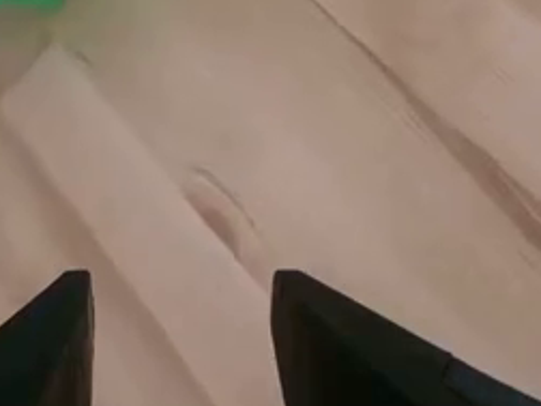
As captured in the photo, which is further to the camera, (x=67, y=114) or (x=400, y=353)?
(x=67, y=114)

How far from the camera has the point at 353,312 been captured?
0.305 feet

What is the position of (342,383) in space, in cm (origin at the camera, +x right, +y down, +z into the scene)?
(0.8, 2.1, 8.6)

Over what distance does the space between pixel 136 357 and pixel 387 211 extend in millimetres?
116

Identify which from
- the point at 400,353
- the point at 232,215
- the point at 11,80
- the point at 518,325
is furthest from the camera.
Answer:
the point at 11,80

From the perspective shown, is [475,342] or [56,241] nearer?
[475,342]

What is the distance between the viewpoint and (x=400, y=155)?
10.78 inches

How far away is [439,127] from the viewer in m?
0.272

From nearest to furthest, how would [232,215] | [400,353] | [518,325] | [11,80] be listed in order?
1. [400,353]
2. [518,325]
3. [232,215]
4. [11,80]

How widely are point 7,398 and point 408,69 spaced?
23.6cm

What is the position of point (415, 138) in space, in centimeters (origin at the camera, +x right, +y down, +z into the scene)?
(5.2, -2.4, 27.3)

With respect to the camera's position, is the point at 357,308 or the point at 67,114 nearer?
the point at 357,308

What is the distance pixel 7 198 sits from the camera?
304 mm

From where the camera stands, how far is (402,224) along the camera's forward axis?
0.892 feet

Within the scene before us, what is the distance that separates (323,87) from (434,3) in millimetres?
51

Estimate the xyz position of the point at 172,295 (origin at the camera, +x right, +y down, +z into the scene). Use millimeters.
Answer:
(-41, 38, 286)

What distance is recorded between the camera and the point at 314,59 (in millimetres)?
282

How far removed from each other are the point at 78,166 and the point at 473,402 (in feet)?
0.829

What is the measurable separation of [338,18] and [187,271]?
117 mm

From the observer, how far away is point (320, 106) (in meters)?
0.280

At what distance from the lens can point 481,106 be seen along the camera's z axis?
0.270 m

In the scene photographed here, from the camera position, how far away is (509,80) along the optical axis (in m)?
0.269
